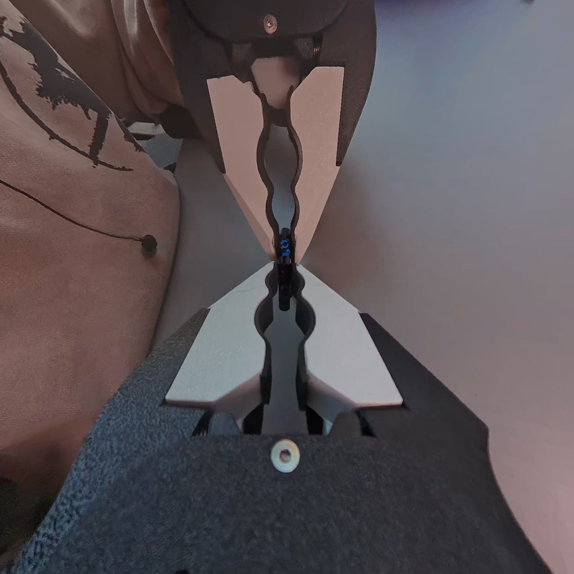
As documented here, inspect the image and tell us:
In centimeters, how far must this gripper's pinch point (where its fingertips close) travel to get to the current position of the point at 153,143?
34.2

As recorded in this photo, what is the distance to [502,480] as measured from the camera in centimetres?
11.4

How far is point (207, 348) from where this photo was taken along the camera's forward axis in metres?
0.079

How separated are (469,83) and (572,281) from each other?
0.532ft

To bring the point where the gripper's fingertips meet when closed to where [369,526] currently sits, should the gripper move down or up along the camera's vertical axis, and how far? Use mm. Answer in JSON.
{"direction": "down", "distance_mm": 55}

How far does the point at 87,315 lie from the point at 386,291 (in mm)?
222

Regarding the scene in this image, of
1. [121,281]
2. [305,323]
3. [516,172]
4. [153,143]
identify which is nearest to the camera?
[305,323]

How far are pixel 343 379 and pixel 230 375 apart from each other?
3.3cm

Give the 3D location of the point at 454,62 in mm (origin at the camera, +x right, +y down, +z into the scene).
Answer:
(134, -180, 193)

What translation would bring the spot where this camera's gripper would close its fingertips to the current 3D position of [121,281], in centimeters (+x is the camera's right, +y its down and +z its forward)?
(-14.2, 1.0, 5.4)

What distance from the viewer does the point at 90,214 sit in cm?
19.2

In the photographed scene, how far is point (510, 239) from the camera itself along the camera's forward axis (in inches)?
5.61

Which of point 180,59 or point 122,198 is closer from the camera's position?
point 180,59

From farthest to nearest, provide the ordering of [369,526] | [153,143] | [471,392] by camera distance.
[153,143] > [471,392] > [369,526]

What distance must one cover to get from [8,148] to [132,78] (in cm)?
17.2

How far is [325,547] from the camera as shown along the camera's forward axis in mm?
39

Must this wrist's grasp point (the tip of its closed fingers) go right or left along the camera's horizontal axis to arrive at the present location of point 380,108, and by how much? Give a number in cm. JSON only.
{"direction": "right", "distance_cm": 8.1}

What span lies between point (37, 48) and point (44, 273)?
7.05 inches

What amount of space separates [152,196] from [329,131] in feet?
0.637

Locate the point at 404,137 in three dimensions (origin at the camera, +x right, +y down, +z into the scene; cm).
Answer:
(9.2, -11.8, 19.0)

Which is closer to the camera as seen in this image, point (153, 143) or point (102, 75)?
point (102, 75)

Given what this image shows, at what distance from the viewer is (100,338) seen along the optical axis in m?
0.191

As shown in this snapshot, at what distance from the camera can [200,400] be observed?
64 millimetres

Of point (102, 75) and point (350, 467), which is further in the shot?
point (102, 75)

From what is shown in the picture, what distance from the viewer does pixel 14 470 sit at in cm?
17.0

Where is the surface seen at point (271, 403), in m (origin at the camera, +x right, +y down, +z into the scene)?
(-0.011, 0.080, 0.167)

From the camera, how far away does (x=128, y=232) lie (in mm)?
215
